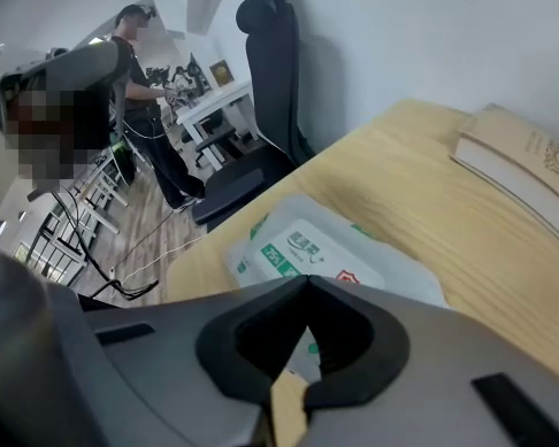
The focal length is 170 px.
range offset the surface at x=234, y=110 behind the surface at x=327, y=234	183 centimetres.
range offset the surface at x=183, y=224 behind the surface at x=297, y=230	157 centimetres.
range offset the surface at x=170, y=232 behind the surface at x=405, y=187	157 centimetres.
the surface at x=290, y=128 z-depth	50 centimetres.
